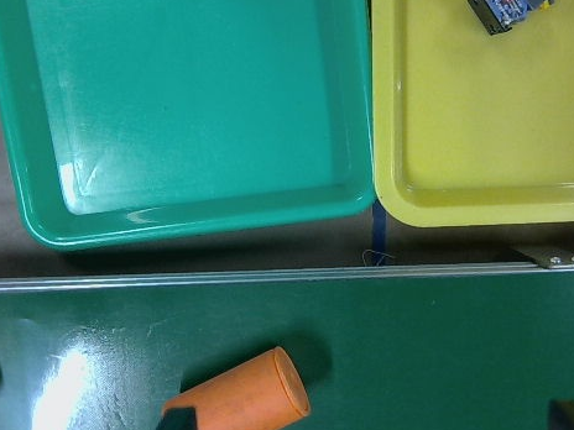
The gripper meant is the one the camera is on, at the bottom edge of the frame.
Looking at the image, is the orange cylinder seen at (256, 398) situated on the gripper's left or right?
Pretty sure it's left.
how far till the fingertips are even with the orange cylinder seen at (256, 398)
Roughly 0.184 m ahead of the tips.
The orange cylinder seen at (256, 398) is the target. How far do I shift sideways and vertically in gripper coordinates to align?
Go 0.056 m to the left and 0.074 m down.
